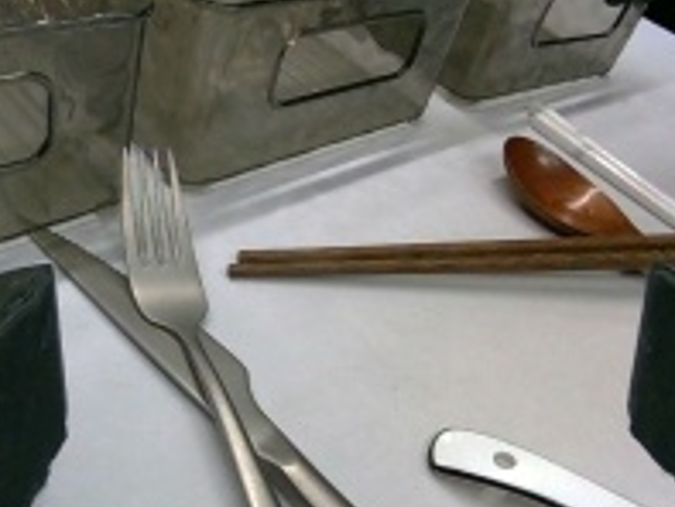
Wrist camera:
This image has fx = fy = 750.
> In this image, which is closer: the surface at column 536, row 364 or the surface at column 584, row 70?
the surface at column 536, row 364
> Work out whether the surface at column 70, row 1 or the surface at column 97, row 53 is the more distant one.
the surface at column 70, row 1
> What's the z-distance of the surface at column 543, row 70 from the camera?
42.0 centimetres
